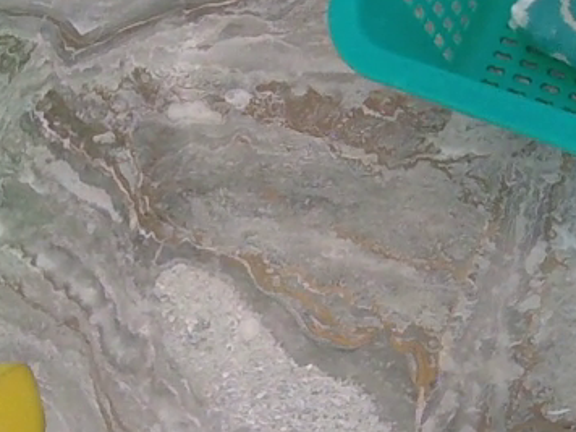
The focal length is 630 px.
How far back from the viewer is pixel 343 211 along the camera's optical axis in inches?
13.61

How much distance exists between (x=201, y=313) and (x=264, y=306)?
0.038 m

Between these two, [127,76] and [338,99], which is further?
[127,76]

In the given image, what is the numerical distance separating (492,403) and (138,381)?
0.191 metres

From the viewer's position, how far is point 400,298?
0.325 meters

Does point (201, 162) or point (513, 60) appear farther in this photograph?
point (201, 162)

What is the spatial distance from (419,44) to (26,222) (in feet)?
0.901

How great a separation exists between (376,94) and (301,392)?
0.165 m

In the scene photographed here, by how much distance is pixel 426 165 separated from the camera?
334 millimetres

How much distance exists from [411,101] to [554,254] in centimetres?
11.2

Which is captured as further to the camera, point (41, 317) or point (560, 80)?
point (41, 317)

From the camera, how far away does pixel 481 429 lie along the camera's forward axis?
299 millimetres

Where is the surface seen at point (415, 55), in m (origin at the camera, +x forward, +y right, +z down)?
(0.293, 0.061, -0.076)

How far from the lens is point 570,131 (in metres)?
0.208

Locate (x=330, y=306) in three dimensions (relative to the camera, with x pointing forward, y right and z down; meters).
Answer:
(0.338, 0.023, 0.047)

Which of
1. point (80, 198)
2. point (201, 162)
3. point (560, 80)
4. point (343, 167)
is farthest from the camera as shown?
point (80, 198)

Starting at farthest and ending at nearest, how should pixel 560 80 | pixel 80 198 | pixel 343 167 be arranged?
pixel 80 198, pixel 343 167, pixel 560 80

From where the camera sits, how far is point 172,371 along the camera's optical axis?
1.189 feet

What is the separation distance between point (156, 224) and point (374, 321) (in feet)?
0.473

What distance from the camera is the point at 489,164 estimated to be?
32.2cm

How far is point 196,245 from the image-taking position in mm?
373

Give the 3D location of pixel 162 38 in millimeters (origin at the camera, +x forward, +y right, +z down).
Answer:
(415, -82, -117)

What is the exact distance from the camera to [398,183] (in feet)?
1.107
